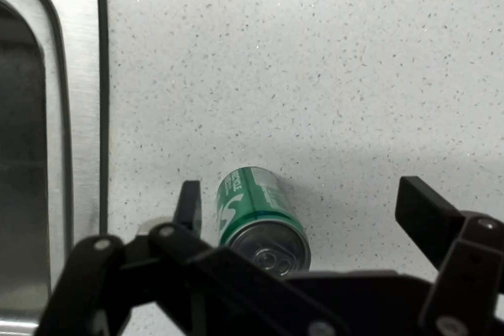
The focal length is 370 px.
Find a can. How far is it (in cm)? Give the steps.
Pixel: (252, 196)
Edges: (218, 230), (295, 215)
Size in the image = sqrt((295 - 218)^2 + (230 - 215)^2) = 78 px
Physical size ≈ 4.7 cm
Depth = focal length * physical size / size in the image = 370 * 4.7 / 78 = 22.3 cm
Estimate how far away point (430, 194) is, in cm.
14.0
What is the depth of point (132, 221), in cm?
32.2
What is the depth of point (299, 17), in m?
0.283
